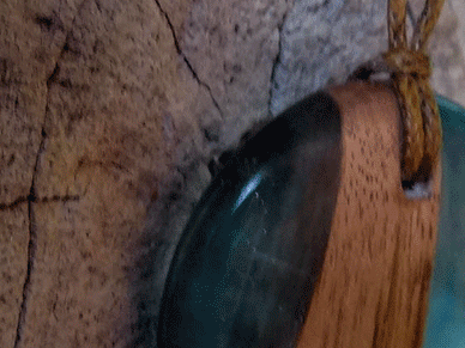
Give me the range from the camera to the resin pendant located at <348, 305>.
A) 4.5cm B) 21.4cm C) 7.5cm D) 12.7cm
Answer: D
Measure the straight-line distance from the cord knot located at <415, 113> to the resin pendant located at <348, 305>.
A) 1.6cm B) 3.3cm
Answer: A
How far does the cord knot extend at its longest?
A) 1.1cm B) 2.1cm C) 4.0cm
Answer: A
